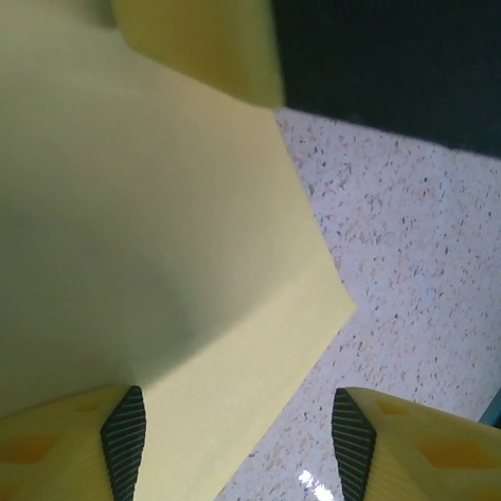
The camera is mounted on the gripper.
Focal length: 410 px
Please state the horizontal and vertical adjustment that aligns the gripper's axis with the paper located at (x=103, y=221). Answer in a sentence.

The horizontal and vertical correction to target the paper is 2.7 centimetres to the left and 4.1 centimetres up.

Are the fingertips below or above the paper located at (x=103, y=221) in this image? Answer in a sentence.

In the image, the fingertips are below the paper located at (x=103, y=221).

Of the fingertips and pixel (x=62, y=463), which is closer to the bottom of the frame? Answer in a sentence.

Pixel (x=62, y=463) is nearer the bottom of the frame than the fingertips.

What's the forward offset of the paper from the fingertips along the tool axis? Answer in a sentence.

The fingertips would draw level with the paper after a forward move of 0.8 centimetres.

